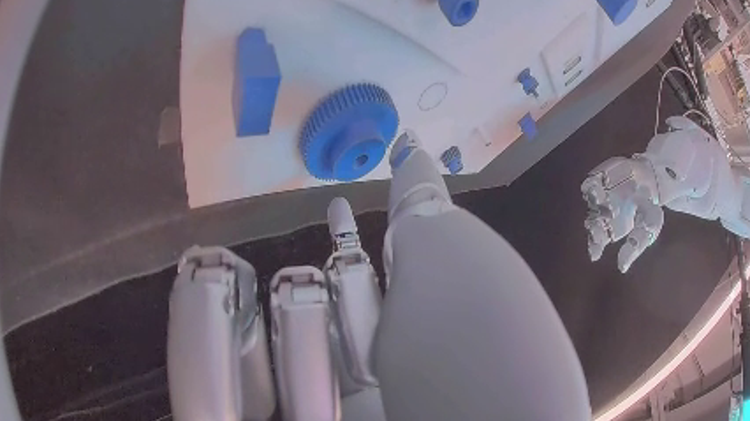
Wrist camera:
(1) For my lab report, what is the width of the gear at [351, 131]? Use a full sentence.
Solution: The width across the gear at [351, 131] works out to 55 mm.
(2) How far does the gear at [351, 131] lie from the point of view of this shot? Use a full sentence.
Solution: The distance from the camera to the gear at [351, 131] comes out to 113 mm.
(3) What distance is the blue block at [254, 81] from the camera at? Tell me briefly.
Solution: The depth at the blue block at [254, 81] is 55 mm.
